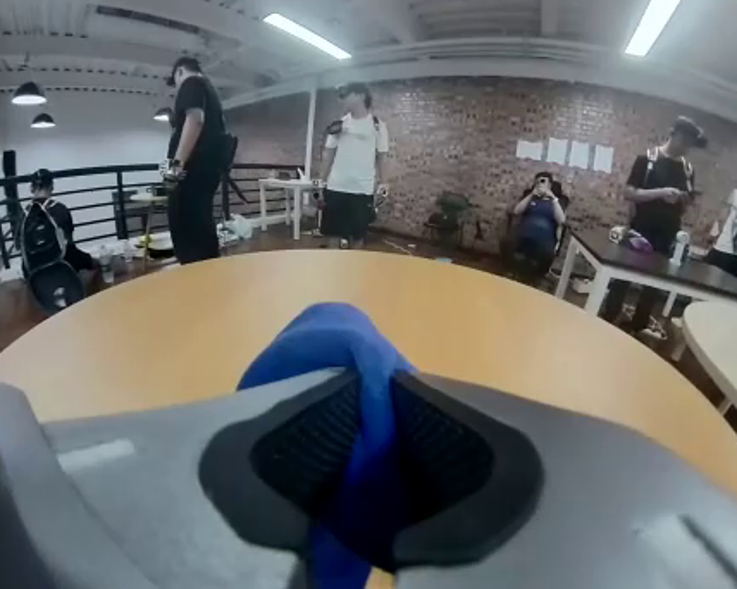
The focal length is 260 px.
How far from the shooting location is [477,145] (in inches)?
105.93

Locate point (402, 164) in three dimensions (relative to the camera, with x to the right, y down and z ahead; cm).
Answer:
(46.7, -179.2, 330.4)

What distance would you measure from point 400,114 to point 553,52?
2073 mm

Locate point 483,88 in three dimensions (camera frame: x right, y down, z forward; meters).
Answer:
(1.399, -2.435, 2.381)

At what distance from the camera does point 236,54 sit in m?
2.430

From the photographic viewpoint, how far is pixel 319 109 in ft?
11.739

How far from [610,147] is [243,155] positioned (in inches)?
251.04

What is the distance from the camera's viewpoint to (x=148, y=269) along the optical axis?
6.596 feet

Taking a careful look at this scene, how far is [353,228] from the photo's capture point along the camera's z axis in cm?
201.2

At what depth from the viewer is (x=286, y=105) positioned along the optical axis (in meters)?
3.875

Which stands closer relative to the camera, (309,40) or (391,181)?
(309,40)

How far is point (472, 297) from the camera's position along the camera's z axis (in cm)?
51.0

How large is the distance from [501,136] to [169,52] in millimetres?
5089

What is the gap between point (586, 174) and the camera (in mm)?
2169

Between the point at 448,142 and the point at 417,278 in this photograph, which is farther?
the point at 448,142

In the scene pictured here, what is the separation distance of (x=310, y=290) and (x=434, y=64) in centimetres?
363.3
